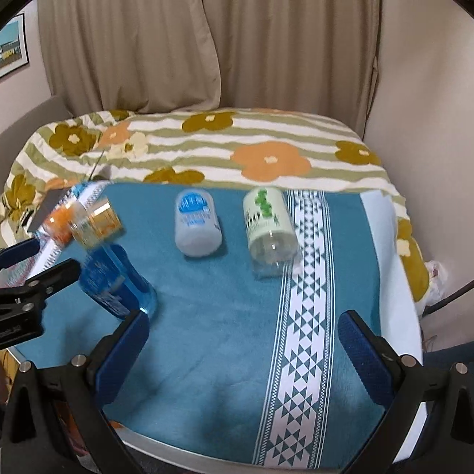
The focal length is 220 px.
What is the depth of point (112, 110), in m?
1.144
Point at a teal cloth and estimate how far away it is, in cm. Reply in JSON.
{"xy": [197, 391], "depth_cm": 19.8}
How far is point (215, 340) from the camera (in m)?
0.234
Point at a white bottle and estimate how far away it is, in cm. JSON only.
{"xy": [197, 231], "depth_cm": 26.2}
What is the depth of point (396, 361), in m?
0.062
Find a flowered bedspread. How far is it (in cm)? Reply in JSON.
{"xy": [240, 148], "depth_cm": 80.9}
